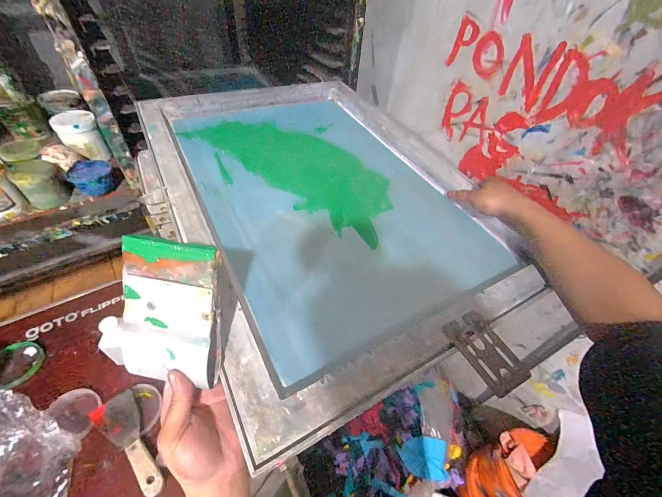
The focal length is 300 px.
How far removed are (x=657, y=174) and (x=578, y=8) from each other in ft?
1.23

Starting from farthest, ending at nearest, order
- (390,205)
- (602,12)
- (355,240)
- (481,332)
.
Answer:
(602,12), (390,205), (355,240), (481,332)

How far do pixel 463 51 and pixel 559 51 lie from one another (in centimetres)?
24.8

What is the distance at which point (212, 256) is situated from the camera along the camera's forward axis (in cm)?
23.6

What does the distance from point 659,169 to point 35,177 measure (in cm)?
147.1

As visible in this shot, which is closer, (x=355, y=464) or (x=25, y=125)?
(x=355, y=464)

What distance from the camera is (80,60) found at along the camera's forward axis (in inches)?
18.94

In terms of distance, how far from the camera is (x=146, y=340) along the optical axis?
253 mm

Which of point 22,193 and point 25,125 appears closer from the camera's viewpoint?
point 22,193

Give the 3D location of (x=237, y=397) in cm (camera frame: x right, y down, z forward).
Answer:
(-8.4, 13.4, 26.5)

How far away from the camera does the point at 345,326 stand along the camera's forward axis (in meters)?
0.32

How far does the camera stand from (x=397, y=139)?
0.62 meters

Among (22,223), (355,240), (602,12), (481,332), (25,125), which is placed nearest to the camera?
(481,332)

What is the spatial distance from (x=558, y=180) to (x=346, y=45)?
62.1 centimetres

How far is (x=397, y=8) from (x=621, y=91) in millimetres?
676

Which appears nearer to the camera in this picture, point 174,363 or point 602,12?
point 174,363

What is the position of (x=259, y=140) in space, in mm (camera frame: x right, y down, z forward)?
(-141, -213, 587)

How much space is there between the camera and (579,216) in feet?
2.40

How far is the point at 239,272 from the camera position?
14.69 inches

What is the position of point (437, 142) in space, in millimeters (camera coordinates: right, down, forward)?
(359, -357, 1001)

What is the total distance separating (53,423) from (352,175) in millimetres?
704

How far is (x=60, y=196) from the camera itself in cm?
85.3

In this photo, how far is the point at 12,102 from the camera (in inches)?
39.09
